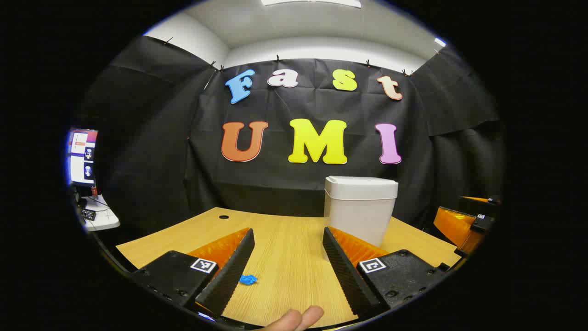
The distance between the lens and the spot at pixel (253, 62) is 879 millimetres.
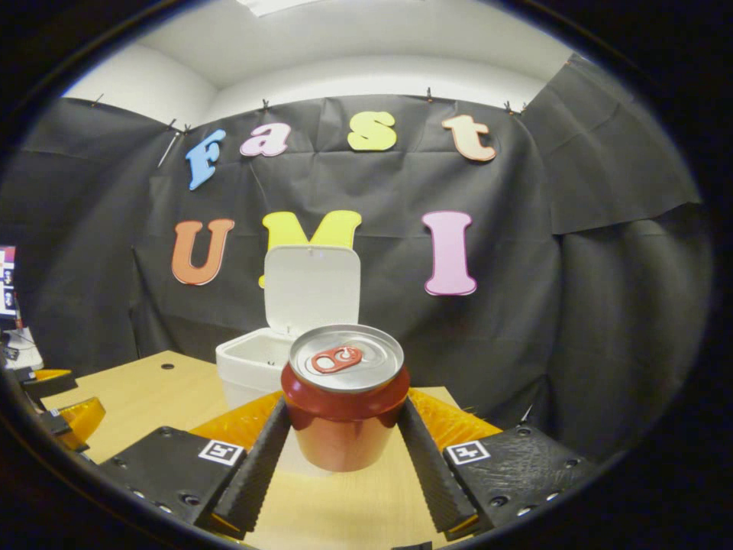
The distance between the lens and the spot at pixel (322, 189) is 827 millimetres.
